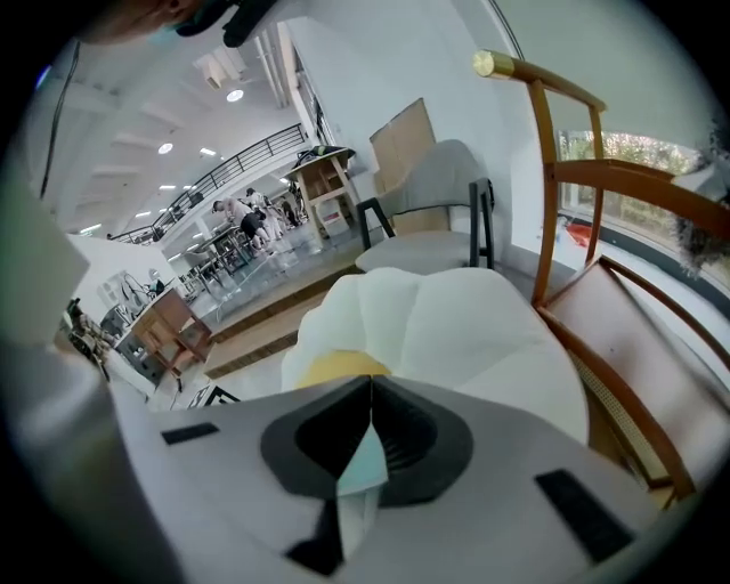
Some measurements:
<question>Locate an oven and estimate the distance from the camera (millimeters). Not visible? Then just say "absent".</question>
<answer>absent</answer>
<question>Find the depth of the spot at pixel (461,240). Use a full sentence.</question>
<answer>From the lens, the spot at pixel (461,240) is about 542 mm away.</answer>
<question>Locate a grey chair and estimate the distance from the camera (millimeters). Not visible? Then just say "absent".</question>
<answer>(440,194), 653 mm</answer>
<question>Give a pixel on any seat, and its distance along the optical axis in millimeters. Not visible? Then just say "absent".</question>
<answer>(457,331), 291 mm</answer>
